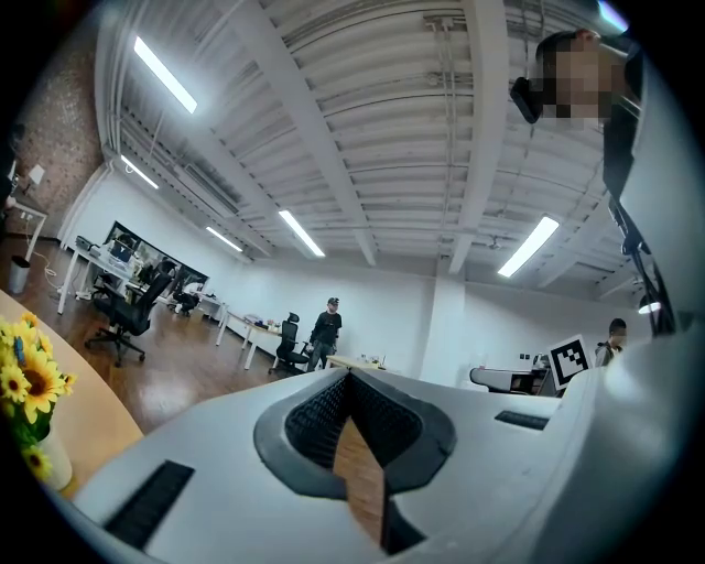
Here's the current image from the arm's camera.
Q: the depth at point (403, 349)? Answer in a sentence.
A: Point (403, 349) has a depth from the camera of 2.84 m.
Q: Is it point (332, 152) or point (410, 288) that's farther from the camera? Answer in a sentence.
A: Between point (332, 152) and point (410, 288), the greater distance from the camera belongs to point (410, 288).
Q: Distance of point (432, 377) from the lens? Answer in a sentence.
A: Along the camera's viewing axis, point (432, 377) is 2.42 m out.
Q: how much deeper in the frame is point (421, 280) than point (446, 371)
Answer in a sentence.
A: The range offset of point (421, 280) beyond point (446, 371) is 0.84 m.
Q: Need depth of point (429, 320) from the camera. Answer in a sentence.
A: Looking through the camera, point (429, 320) is about 2.91 m away.
